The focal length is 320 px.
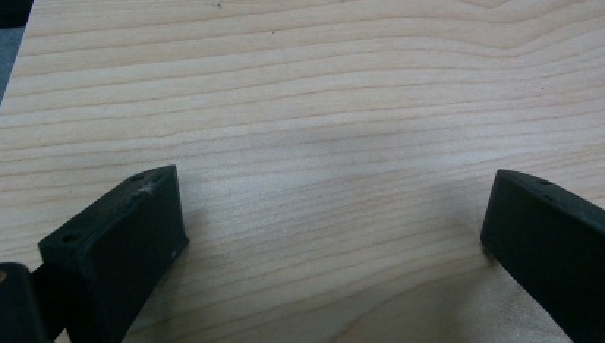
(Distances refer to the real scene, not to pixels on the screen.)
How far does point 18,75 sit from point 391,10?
156mm

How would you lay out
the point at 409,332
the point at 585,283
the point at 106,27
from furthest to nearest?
the point at 106,27 → the point at 409,332 → the point at 585,283

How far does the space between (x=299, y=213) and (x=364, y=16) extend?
0.303 ft

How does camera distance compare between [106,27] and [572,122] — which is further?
[106,27]

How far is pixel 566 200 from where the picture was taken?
67 millimetres

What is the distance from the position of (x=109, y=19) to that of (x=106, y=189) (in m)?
0.082

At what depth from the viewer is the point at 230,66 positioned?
0.127m

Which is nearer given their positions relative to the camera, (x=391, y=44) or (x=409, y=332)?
(x=409, y=332)

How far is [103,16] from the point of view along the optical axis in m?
0.139

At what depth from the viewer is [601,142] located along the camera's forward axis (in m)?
0.112

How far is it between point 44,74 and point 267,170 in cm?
10.1

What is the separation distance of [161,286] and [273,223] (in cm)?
3.7

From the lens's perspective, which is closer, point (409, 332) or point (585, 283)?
point (585, 283)

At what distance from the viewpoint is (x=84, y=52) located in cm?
13.1

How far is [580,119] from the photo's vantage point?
4.56 inches

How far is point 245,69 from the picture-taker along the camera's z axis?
0.126 metres

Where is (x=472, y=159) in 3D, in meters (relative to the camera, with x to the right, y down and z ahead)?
(0.059, -0.004, 0.109)

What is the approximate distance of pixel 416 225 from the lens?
0.329ft

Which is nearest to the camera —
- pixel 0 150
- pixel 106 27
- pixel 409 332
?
pixel 409 332

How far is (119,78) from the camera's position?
0.410 feet

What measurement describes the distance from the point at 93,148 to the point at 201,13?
7.3 cm

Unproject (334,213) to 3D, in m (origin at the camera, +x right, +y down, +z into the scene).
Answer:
(0.010, 0.013, 0.102)

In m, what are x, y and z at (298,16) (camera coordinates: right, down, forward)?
(-0.002, -0.067, 0.138)
